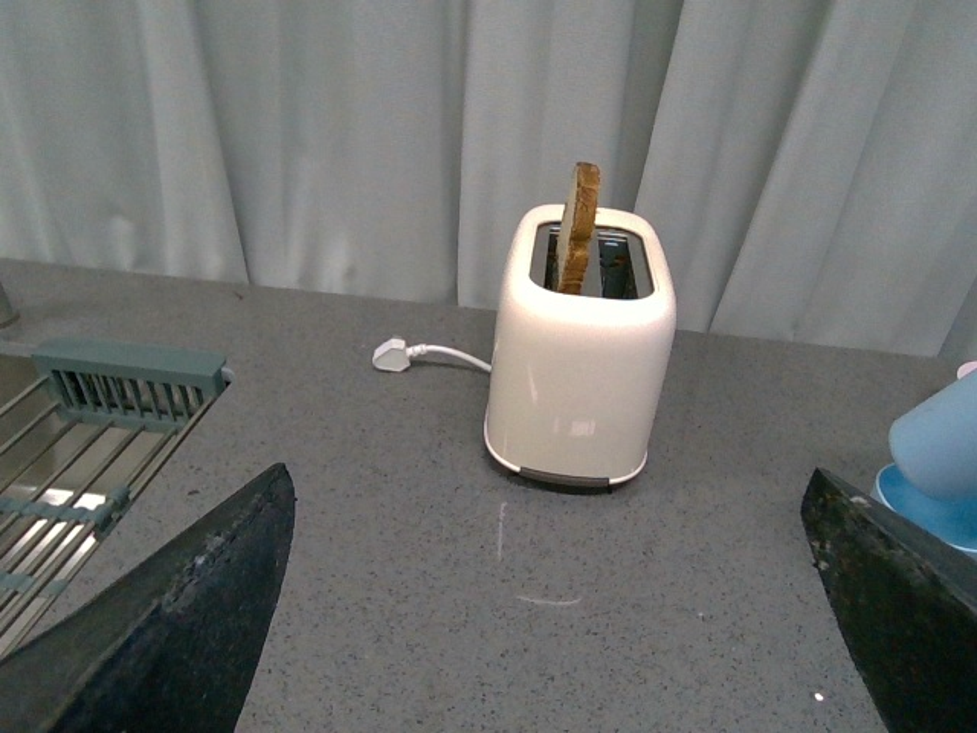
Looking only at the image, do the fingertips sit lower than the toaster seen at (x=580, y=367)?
yes
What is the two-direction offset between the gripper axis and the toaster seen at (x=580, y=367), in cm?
right 5.4; down 13.8
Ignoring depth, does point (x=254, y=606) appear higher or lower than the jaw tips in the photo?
lower
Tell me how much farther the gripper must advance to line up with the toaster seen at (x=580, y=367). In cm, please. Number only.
28.8
